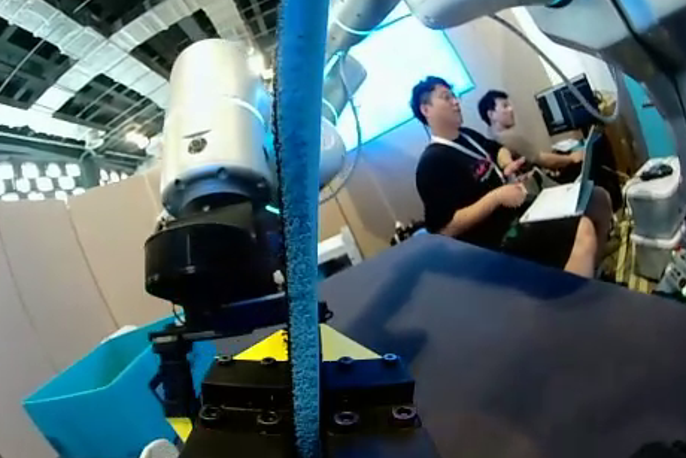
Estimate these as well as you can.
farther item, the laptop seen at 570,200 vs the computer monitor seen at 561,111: The computer monitor.
